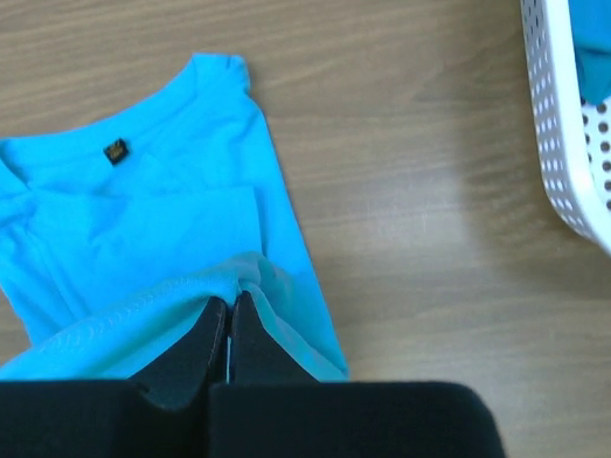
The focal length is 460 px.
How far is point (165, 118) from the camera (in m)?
0.325
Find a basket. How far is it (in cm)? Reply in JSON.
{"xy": [578, 134], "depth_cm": 20.3}
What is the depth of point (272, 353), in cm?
9.4
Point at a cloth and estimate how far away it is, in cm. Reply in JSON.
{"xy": [101, 238], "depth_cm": 31.9}
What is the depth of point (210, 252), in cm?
31.3
